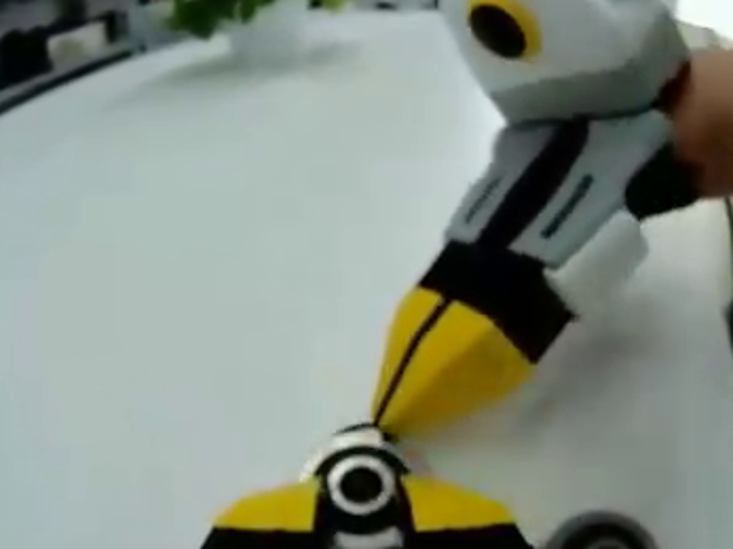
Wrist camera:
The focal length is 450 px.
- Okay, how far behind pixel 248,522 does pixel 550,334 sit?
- 4.1 cm.
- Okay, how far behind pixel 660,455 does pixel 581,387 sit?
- 3.0 cm.
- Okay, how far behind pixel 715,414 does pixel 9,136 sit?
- 38.4 cm.
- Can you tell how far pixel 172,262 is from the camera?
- 24.5 cm.
